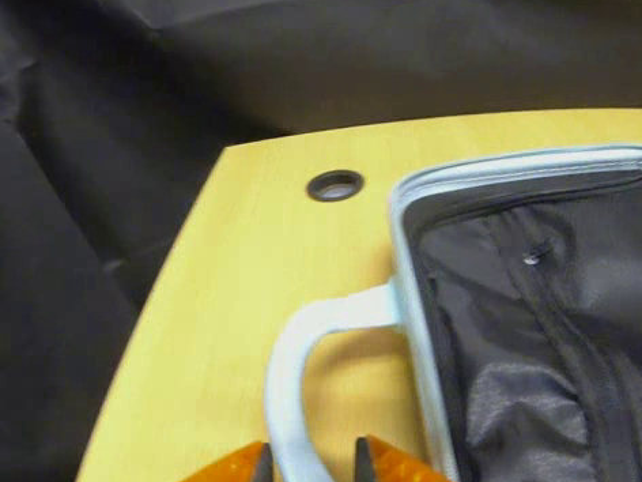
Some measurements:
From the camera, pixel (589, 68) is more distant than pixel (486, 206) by eighteen centimetres.
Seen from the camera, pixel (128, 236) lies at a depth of fifty-nine centimetres.
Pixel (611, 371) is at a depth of fifteen centimetres.
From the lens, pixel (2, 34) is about thirty-six centimetres away.
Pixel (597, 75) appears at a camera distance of forty-two centimetres.
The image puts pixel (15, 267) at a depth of forty-six centimetres.
